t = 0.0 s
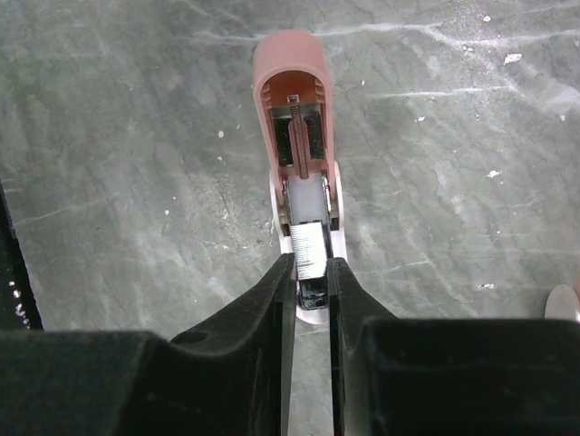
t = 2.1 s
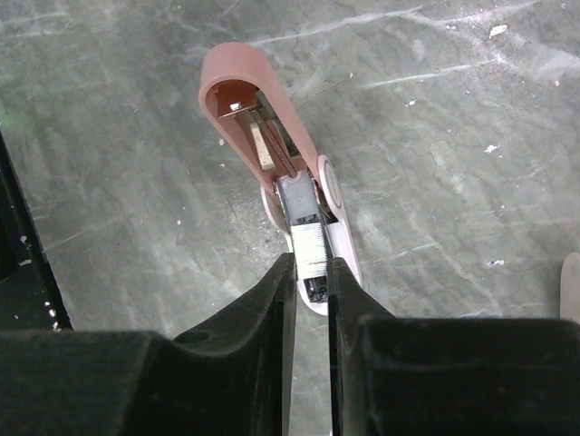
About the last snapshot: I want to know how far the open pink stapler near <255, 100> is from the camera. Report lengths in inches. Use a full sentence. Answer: From where the picture was taken, the open pink stapler near <255, 100> is about 4.9 inches away.
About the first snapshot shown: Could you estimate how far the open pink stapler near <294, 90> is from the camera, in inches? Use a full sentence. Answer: Along the camera's viewing axis, the open pink stapler near <294, 90> is 4.7 inches out.
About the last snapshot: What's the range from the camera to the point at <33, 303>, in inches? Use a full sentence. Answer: The point at <33, 303> appears at a camera distance of 8.9 inches.
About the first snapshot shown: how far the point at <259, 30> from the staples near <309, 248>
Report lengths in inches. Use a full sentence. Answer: As the crow flies, the point at <259, 30> to the staples near <309, 248> is 4.1 inches.
